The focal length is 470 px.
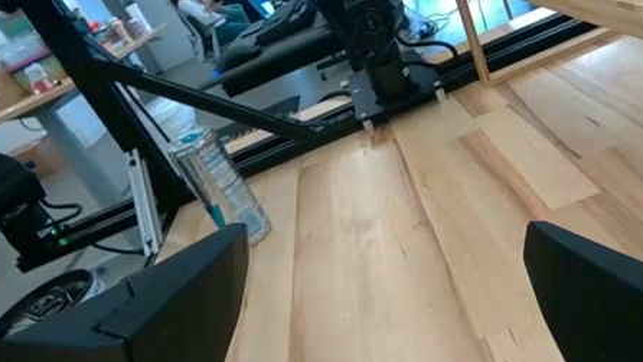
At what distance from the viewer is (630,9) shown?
0.219 metres

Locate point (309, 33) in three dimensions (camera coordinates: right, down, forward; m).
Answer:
(-0.027, -0.335, 1.054)

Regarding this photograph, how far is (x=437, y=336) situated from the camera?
31.7cm

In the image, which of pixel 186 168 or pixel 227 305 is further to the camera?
pixel 186 168

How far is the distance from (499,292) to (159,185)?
0.509 metres

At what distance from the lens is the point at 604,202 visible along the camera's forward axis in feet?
1.137

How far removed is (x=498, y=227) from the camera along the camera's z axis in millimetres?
376

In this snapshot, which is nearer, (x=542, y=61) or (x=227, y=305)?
(x=227, y=305)

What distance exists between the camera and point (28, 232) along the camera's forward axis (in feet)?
2.395

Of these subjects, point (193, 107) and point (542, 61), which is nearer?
point (542, 61)

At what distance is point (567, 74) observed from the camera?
0.531 metres

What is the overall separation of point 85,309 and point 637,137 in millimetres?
447

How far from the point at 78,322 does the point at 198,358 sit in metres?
0.024

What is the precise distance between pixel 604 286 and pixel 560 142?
403mm

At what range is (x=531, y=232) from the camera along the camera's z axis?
0.104m

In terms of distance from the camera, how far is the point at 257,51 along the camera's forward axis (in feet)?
3.530

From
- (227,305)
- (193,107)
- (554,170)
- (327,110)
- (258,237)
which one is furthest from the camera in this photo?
(327,110)

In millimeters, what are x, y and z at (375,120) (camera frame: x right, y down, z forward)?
(74, -82, 628)

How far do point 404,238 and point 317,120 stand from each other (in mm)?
321

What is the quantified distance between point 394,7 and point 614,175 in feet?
1.088

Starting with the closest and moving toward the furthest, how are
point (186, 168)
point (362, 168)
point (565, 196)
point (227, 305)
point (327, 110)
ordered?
point (227, 305) < point (565, 196) < point (186, 168) < point (362, 168) < point (327, 110)

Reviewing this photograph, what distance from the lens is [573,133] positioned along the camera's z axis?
17.07 inches

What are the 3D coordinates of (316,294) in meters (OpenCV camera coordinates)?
(-0.004, 0.098, 0.409)
